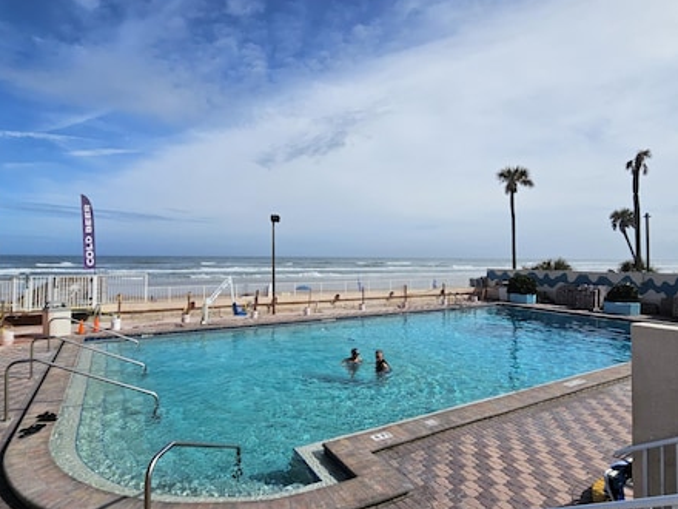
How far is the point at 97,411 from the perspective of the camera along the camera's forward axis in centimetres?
810

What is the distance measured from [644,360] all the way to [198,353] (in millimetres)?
11033

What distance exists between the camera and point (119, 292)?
18.0 m

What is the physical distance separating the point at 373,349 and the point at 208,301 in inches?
266

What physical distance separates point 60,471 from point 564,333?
15195mm

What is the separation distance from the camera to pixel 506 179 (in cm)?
3088

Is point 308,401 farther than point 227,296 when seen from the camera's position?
No

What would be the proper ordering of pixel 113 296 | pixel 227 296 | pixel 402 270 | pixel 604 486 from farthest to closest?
pixel 402 270 → pixel 227 296 → pixel 113 296 → pixel 604 486

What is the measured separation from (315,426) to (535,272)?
19551mm

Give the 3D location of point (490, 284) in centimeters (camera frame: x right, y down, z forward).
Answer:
(851, 170, 2439)

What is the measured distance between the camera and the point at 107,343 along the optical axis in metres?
13.1

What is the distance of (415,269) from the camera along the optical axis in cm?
6647

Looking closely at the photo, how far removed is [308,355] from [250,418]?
4.38 meters

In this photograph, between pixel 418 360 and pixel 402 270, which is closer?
pixel 418 360

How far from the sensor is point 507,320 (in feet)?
59.9

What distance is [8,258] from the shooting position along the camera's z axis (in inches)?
2788

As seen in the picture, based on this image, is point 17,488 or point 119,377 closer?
point 17,488

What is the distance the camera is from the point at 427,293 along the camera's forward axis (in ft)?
78.5

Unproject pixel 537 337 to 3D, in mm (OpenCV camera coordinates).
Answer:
(6867, 2861, 15063)

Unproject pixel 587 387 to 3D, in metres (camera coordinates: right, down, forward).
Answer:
(4.72, 2.53, 8.23)

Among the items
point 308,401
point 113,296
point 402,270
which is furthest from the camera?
point 402,270

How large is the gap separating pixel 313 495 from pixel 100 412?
17.2 feet

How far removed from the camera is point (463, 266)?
7827 cm
